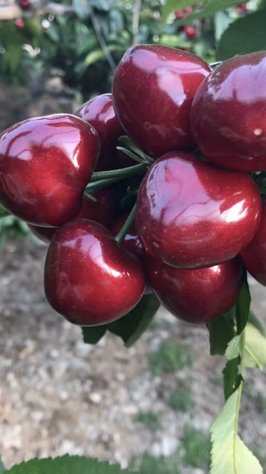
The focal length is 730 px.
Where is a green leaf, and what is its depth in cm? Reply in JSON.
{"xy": [243, 306], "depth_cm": 18.4}
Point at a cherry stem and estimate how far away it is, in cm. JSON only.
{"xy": [119, 172], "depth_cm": 18.2}
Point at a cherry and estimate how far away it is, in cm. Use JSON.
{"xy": [195, 211], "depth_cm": 15.9}
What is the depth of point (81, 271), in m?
0.175
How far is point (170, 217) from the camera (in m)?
0.159
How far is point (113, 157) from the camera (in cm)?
19.9
